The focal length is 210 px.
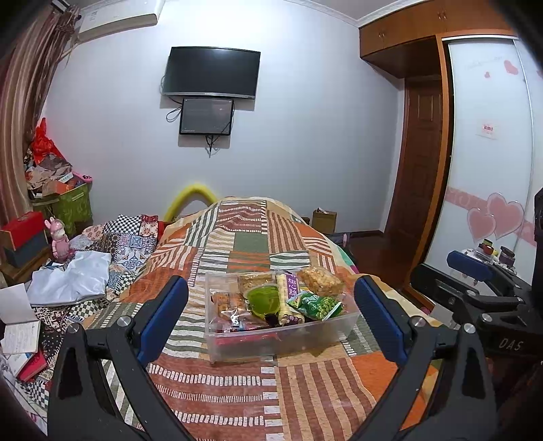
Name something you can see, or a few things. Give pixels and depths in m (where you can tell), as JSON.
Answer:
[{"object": "golden crispy block", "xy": [321, 280], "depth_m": 0.342}, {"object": "purple-labelled bar", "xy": [290, 295], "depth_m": 0.320}, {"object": "green pea packet", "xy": [316, 305], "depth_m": 0.288}, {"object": "clear plastic bin", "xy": [278, 343]}, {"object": "checked quilt", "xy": [129, 239], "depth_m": 0.880}, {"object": "wardrobe", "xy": [489, 153]}]

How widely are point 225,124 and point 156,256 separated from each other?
1184mm

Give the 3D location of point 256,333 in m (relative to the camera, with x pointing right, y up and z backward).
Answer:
(-0.021, -0.157, -0.256)

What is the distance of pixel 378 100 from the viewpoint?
180.4cm

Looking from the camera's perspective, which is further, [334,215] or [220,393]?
[334,215]

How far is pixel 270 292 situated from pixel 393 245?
7.627 ft

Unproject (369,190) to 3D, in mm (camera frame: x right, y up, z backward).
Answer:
(1106, 320, -2165)

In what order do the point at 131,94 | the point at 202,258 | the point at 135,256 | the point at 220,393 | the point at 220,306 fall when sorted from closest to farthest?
the point at 220,393, the point at 220,306, the point at 202,258, the point at 135,256, the point at 131,94

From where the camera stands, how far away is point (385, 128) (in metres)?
1.946

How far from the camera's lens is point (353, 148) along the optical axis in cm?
191.8

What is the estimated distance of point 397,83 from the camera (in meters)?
1.793

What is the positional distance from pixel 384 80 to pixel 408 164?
3.353ft

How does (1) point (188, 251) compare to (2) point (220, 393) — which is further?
(1) point (188, 251)

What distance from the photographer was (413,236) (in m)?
1.859

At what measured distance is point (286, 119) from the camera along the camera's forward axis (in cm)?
163.2

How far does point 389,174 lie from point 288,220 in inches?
76.48

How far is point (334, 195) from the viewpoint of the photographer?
2043mm

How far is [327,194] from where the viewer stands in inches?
79.19
